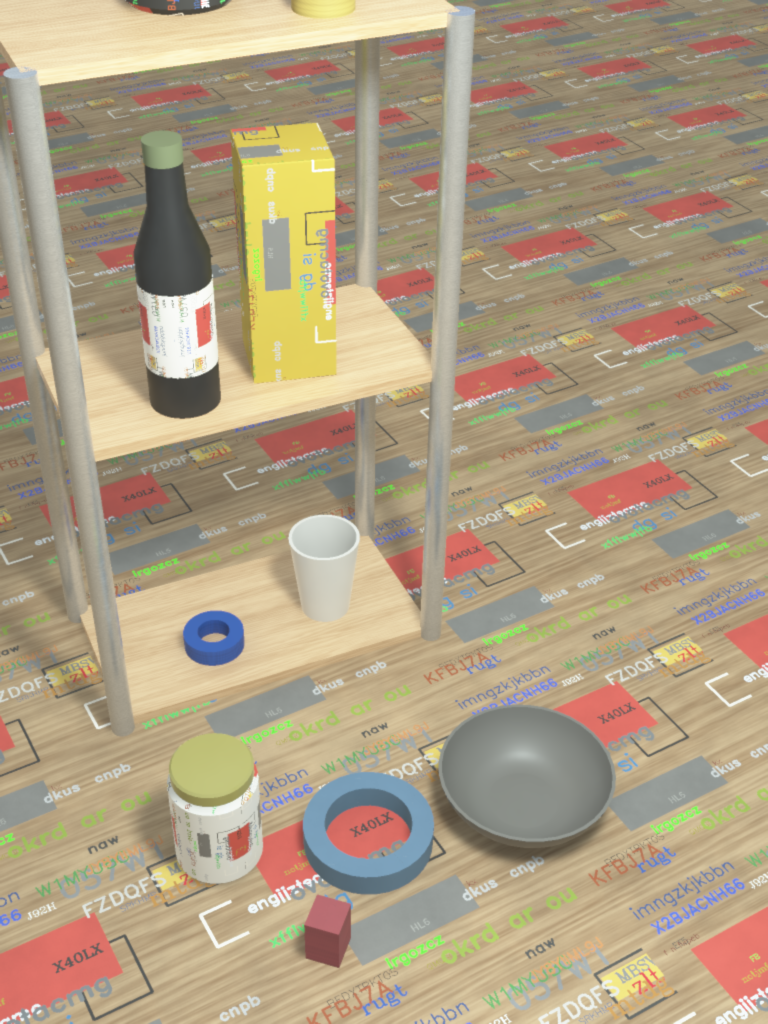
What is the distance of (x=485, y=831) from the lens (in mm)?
1140

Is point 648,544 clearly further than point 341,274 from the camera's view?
No

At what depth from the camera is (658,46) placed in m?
2.732

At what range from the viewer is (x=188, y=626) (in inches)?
53.10

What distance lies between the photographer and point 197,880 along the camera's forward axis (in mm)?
1148

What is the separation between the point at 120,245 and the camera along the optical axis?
6.682 feet

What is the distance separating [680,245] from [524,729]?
3.481 ft

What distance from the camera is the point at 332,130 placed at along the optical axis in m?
2.382

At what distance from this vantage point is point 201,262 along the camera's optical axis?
104.7 centimetres

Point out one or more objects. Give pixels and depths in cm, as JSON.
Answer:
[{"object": "bottle", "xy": [175, 289], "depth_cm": 104.7}]

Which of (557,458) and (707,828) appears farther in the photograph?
(557,458)

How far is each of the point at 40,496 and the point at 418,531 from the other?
43.8 cm

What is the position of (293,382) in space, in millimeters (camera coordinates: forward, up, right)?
(1167, 112, -78)

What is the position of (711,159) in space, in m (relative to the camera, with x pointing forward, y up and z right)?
(2.308, 0.602, 0.559)

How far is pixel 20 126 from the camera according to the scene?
0.900m

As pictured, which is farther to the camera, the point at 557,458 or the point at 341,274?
the point at 341,274

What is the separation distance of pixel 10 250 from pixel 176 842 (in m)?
0.514

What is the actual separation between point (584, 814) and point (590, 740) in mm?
70
